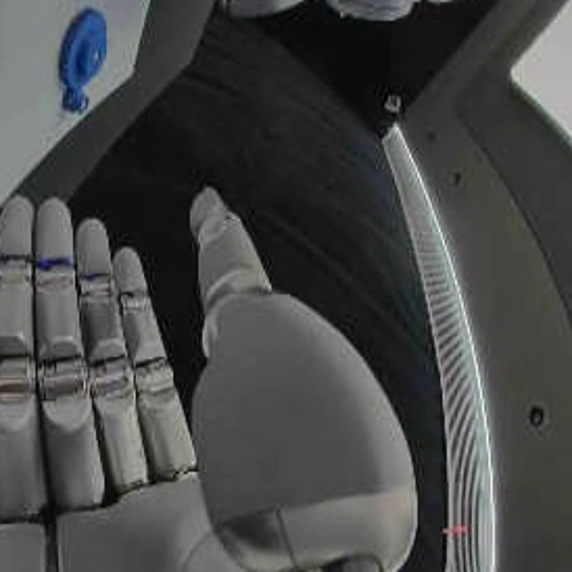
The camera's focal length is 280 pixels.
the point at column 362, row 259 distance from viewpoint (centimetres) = 131
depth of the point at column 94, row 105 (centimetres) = 25
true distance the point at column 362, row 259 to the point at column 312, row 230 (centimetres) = 30
